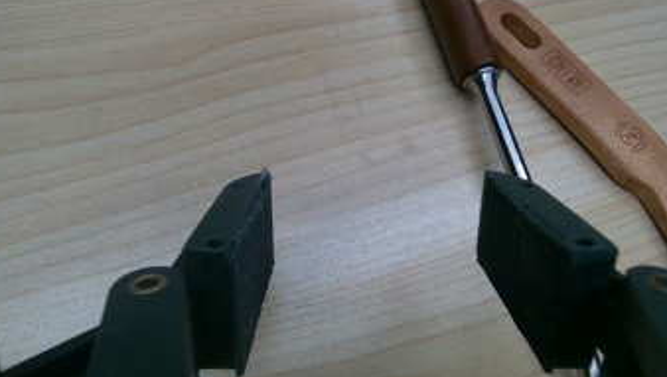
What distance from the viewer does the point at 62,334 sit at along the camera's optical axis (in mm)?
116

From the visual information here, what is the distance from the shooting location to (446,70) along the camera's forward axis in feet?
0.554

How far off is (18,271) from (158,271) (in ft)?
0.266

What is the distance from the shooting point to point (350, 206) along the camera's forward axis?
0.465 ft

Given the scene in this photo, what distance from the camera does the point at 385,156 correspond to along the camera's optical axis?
0.493 ft

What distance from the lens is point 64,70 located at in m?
0.147

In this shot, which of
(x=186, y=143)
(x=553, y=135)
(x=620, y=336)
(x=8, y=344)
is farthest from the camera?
(x=553, y=135)

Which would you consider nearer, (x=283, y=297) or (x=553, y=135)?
(x=283, y=297)

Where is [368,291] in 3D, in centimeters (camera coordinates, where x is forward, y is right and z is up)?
(13.2, 1.1, -3.1)

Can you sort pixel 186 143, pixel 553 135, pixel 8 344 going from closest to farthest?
pixel 8 344 < pixel 186 143 < pixel 553 135

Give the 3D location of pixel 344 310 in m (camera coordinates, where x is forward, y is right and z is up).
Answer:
(0.129, 0.003, -0.036)

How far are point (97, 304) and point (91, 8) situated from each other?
0.110 m

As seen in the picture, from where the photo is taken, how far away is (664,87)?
0.595ft

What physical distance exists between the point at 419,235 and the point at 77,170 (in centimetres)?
11.1

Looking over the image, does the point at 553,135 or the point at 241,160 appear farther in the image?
the point at 553,135

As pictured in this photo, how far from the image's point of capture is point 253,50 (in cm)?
16.1

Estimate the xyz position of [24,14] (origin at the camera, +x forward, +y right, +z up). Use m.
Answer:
(0.154, -0.113, 0.064)

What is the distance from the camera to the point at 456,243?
0.464 feet

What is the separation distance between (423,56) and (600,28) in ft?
0.294

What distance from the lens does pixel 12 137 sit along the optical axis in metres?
0.136

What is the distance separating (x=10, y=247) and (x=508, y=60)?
182 millimetres

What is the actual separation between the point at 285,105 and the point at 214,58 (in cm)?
3.3

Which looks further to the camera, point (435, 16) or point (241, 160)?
point (435, 16)
